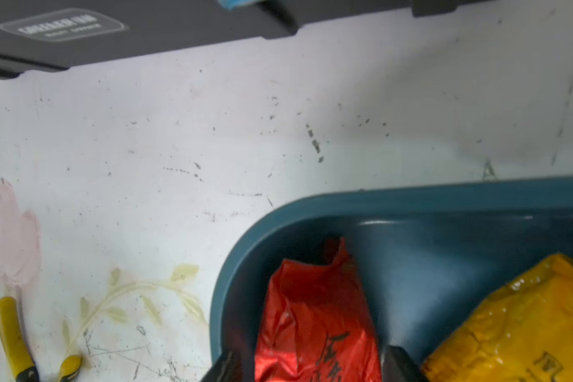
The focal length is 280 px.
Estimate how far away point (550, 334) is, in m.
0.095
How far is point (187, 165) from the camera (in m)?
0.180
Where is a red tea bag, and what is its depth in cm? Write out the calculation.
Position in the image: (318, 363)
Endpoints: (254, 362), (376, 343)
Size in pixels = √((376 - 254)² + (362 - 343)²) = 123 px
Physical size ≈ 5.1 cm
Distance = focal length · physical size / size in pixels = 280 · 5.1 / 123 = 11.6 cm
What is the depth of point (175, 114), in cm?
17.8
